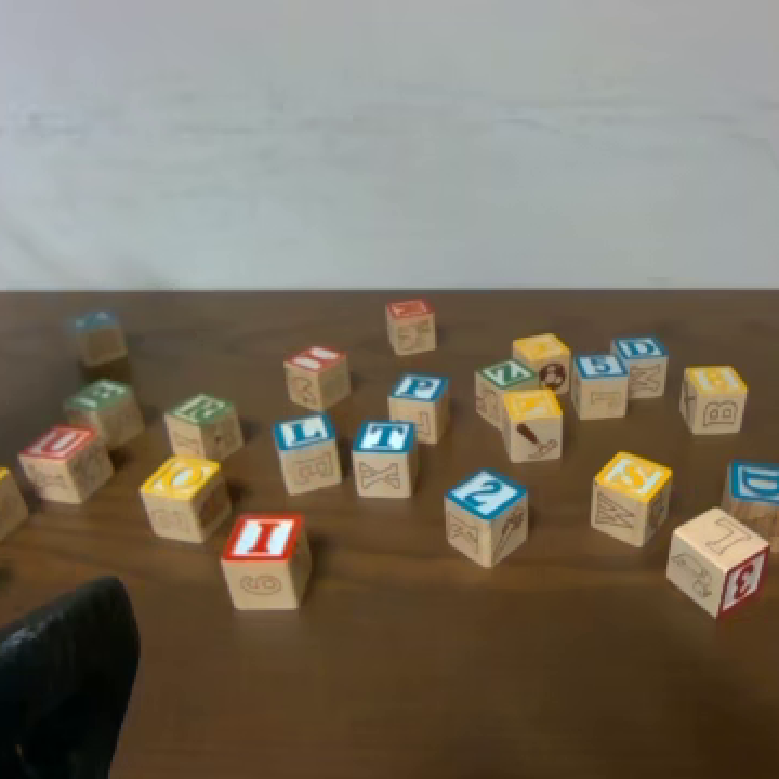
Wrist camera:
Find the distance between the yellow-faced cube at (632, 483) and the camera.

The range from the camera to the yellow-faced cube at (632, 483) is 34.3 cm.

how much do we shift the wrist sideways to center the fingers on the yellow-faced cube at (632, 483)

The arm's lateral step to align the jaws with the yellow-faced cube at (632, 483) is 7.1 cm right.

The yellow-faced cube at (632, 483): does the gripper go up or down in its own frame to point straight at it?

To aim directly at the yellow-faced cube at (632, 483), the end effector must shift, in its own frame, down.

